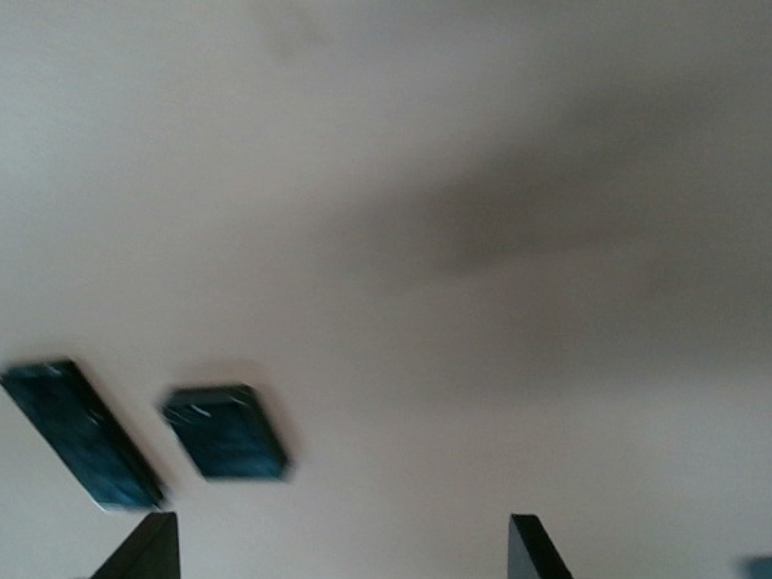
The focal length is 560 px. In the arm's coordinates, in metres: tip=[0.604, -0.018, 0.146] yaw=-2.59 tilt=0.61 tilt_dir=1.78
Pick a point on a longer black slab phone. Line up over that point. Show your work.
Longer black slab phone: at (80, 435)
Going straight down, the gripper lands at: (426, 256)
Offset right in the picture: about -0.262 m
Offset up in the picture: about -0.181 m
Picture right, in the arm's axes = (cos(yaw), sin(yaw)) = (cos(-2.59), sin(-2.59)) = (-0.852, -0.524)
Picture up, in the arm's axes = (-sin(yaw), cos(yaw)) = (0.524, -0.852)
Move = offset right * picture right + offset up * picture up = -0.262 * (-0.852, -0.524) + (-0.181) * (0.524, -0.852) = (0.128, 0.291) m
New position = tip + move = (0.604, -0.018) + (0.128, 0.291) = (0.732, 0.273) m
Length of the move = sqrt(0.128^2 + 0.291^2) = 0.318 m
Already lined up (within 0.02 m)? 0.318 >= 0.02, so no
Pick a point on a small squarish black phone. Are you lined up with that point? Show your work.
Small squarish black phone: at (225, 433)
Going straight down, the gripper lands at: (426, 256)
Offset right in the picture: about -0.132 m
Offset up in the picture: about -0.146 m
Picture right, in the arm's axes = (cos(yaw), sin(yaw)) = (cos(-2.59), sin(-2.59)) = (-0.852, -0.524)
Picture up, in the arm's axes = (-sin(yaw), cos(yaw)) = (0.524, -0.852)
Move = offset right * picture right + offset up * picture up = -0.132 * (-0.852, -0.524) + (-0.146) * (0.524, -0.852) = (0.036, 0.194) m
New position = tip + move = (0.604, -0.018) + (0.036, 0.194) = (0.640, 0.176) m
Length of the move = sqrt(0.036^2 + 0.194^2) = 0.197 m
Lined up (within 0.02 m)? 0.197 >= 0.02, so no
